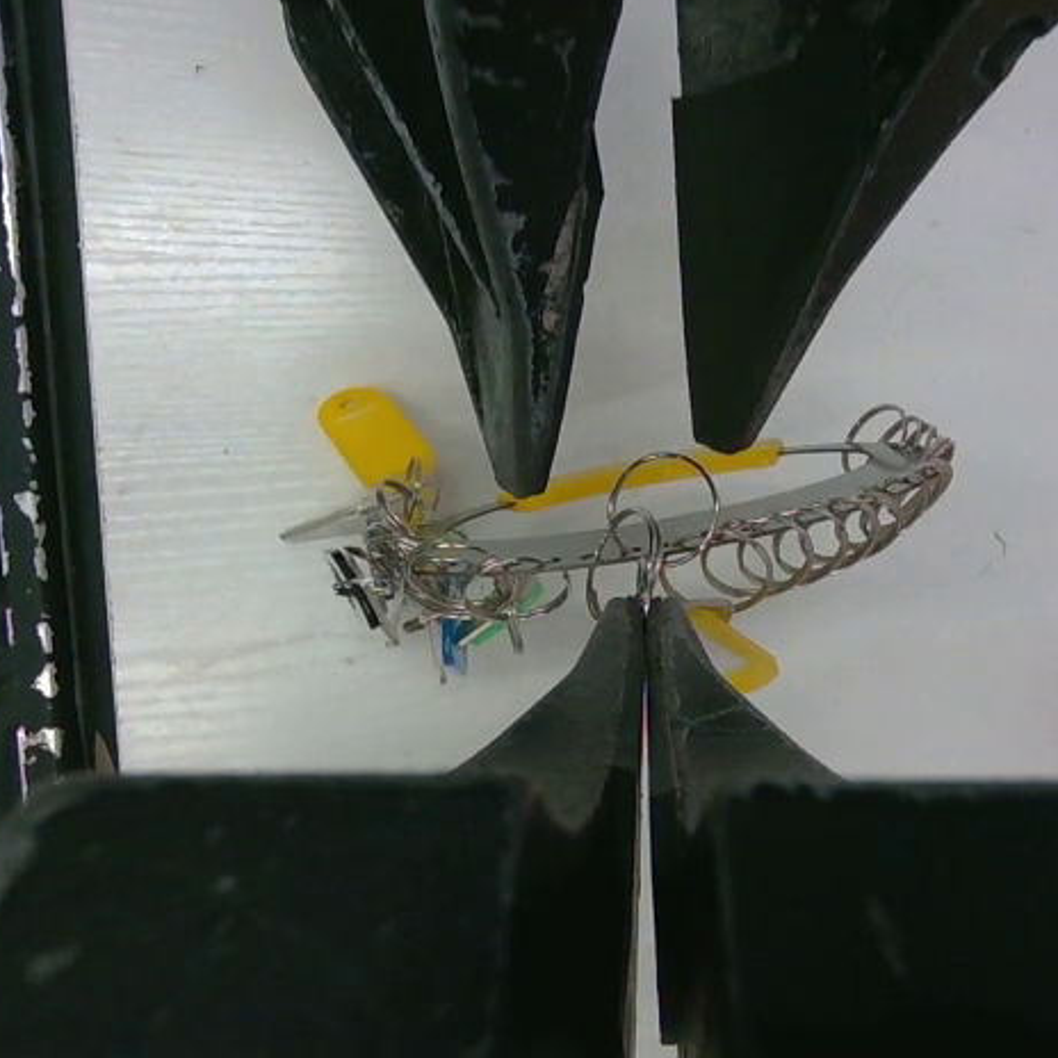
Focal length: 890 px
In reality, the yellow tag @ 363,420 is 2.2 cm wide.
The image puts the yellow tag @ 363,420 at a depth of 26.2 cm.
In the real world, the longest dimension of the yellow tag @ 363,420 is about 3.1 cm.
